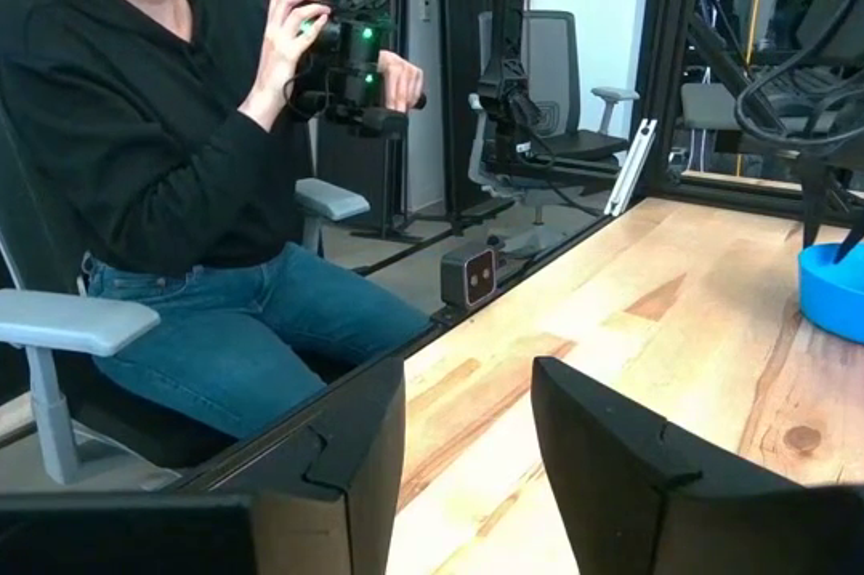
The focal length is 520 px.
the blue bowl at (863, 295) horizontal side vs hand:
right
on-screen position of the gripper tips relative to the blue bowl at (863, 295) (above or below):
below
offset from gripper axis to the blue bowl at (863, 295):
right by 12 inches / down by 3 inches
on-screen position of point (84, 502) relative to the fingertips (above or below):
below
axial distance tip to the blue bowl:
10 inches
